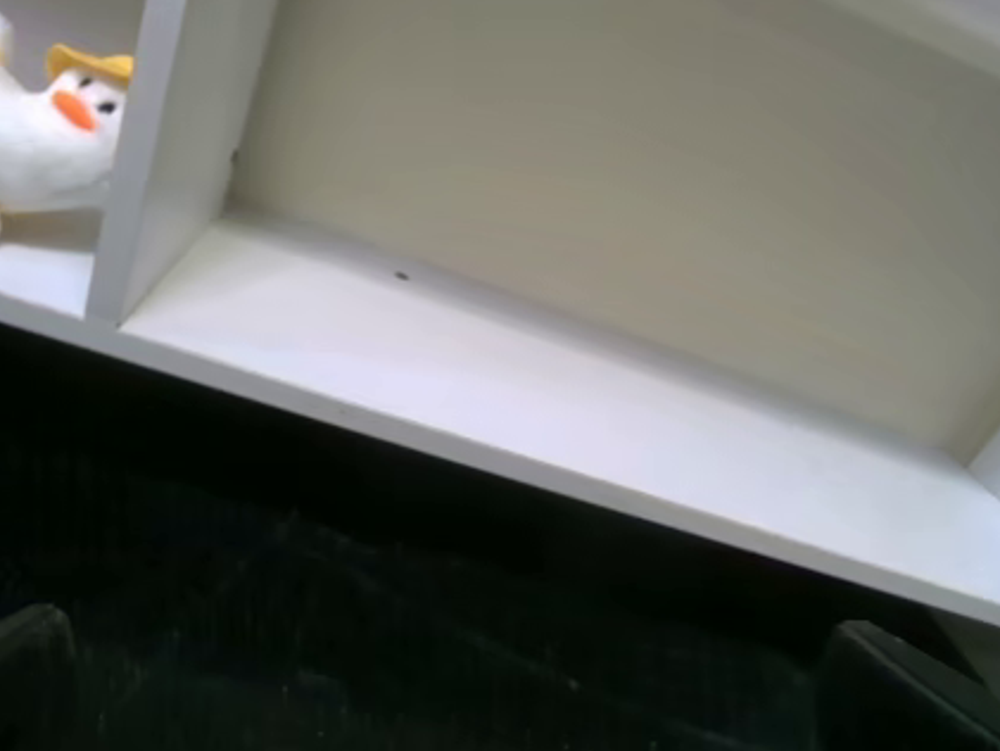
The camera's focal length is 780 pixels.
[INFO] end effector to the orange beak located at column 67, row 103 axial: 24.9 cm.
[INFO] sideways offset of the orange beak located at column 67, row 103 from fingertips: Left by 15.6 cm.
[INFO] Aim at the orange beak located at column 67, row 103 image vertical direction: Up.
